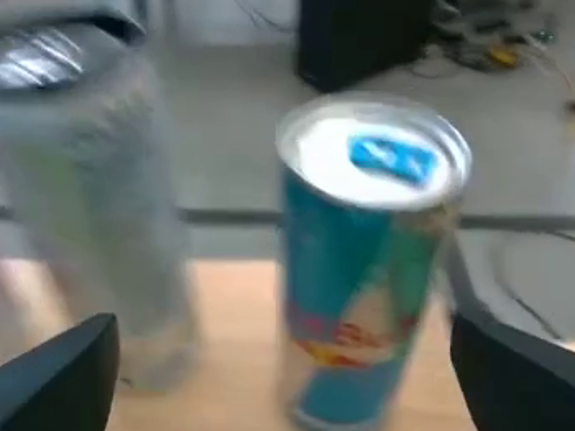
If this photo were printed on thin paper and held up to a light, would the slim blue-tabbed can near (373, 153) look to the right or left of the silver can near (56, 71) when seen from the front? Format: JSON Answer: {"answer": "right"}
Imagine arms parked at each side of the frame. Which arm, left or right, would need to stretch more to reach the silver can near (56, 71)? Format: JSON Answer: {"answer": "right"}
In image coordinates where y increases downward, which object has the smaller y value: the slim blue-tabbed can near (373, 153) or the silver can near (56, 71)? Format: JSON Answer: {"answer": "the silver can"}
